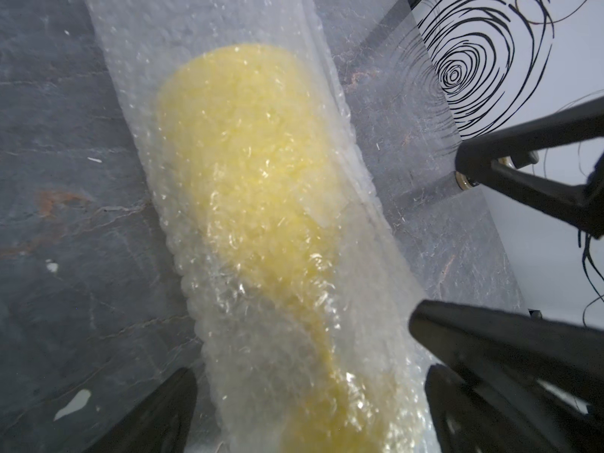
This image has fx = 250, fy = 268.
pixel (24, 120) range from camera:
12cm
deeper object, pixel (253, 117) vs pixel (434, 79):
pixel (434, 79)
pixel (406, 116) distance to camera:
38cm
camera depth of pixel (182, 362):
13cm
